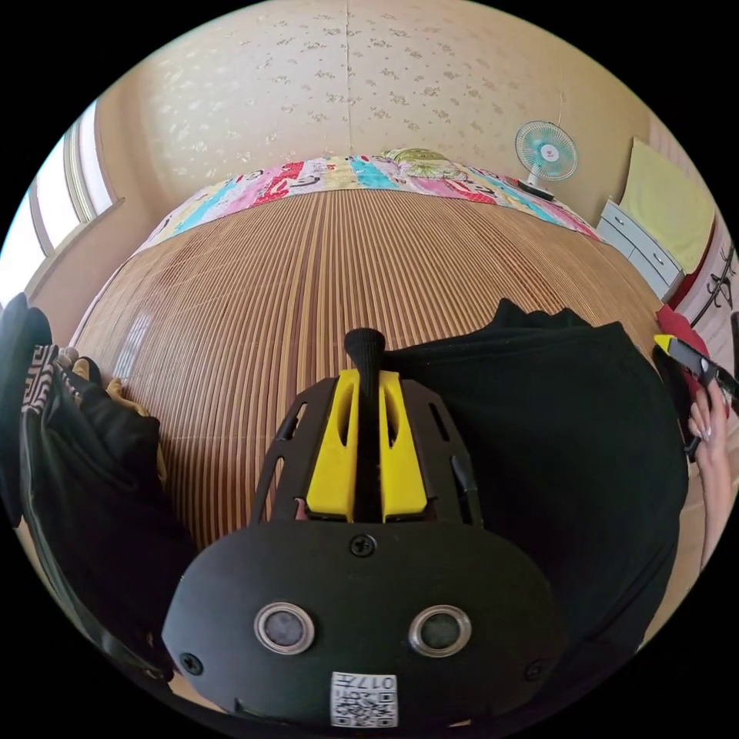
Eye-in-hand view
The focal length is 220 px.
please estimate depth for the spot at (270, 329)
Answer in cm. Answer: Approximately 27.3 centimeters.
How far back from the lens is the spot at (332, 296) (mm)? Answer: Its depth is about 306 millimeters.
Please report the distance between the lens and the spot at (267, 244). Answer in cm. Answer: 39.2 centimeters.
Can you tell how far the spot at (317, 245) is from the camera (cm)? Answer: Roughly 38.2 centimeters from the viewpoint.
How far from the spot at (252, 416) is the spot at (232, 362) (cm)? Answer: Roughly 8.5 centimeters.
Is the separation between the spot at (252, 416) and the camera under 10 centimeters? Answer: No
